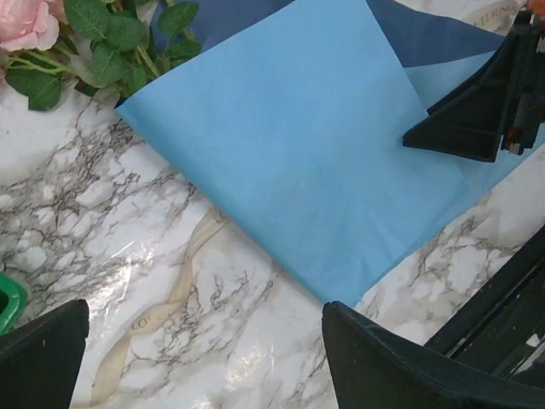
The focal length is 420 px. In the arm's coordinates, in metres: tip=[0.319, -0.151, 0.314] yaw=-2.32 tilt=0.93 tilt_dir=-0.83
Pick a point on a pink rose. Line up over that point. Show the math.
Pink rose: at (24, 24)
Where the gripper would land: (187, 290)
Offset right in the image ≈ -0.148 m
Offset up in the image ≈ 0.242 m
Image right, in the arm's axes = (cos(yaw), sin(yaw)) = (cos(-2.32), sin(-2.32)) = (-0.681, -0.732)
Image up, in the arm's axes = (-sin(yaw), cos(yaw)) = (0.732, -0.681)
Move = offset right × image right + offset up × image up = -0.148 × (-0.681, -0.732) + 0.242 × (0.732, -0.681) = (0.278, -0.056) m
Goal = tip + move = (0.319, -0.151) + (0.278, -0.056) = (0.597, -0.207) m
Distance to move = √(0.278² + (-0.056)²) = 0.284 m
Already lined up (within 0.02 m)? 0.284 ≥ 0.02, so no
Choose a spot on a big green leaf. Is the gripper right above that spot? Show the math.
Big green leaf: at (41, 86)
Where the gripper would land: (187, 290)
Offset right in the image ≈ -0.146 m
Offset up in the image ≈ 0.206 m
Image right, in the arm's axes = (cos(yaw), sin(yaw)) = (cos(-2.32), sin(-2.32)) = (-0.681, -0.732)
Image up, in the arm's axes = (-sin(yaw), cos(yaw)) = (0.732, -0.681)
Move = offset right × image right + offset up × image up = -0.146 × (-0.681, -0.732) + 0.206 × (0.732, -0.681) = (0.250, -0.033) m
Goal = tip + move = (0.319, -0.151) + (0.250, -0.033) = (0.569, -0.184) m
Distance to move = √(0.250² + (-0.033)²) = 0.252 m
Lined up (within 0.02 m)? 0.252 ≥ 0.02, so no
